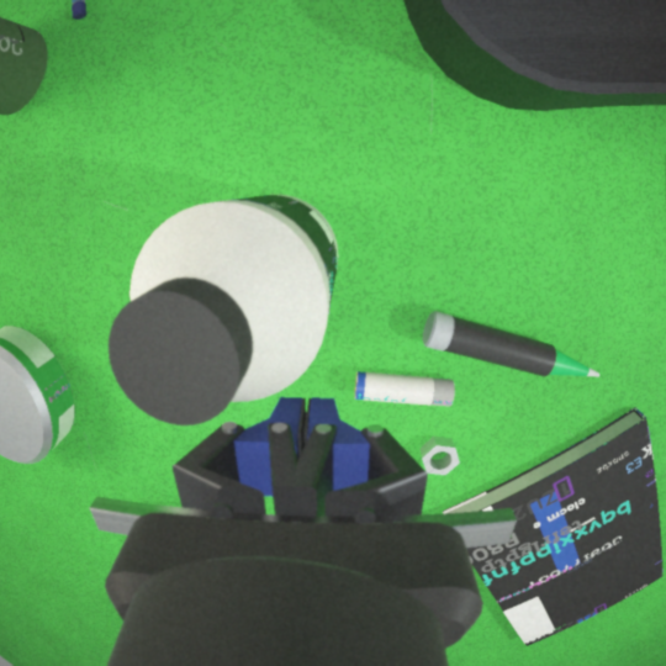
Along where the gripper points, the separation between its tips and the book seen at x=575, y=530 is 5 cm.
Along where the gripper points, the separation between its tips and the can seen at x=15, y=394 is 4 cm.
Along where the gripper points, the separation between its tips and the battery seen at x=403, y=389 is 6 cm.
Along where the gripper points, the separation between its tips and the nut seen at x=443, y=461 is 7 cm.
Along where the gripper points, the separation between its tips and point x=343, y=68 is 8 cm.
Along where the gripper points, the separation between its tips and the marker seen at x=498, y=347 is 5 cm.
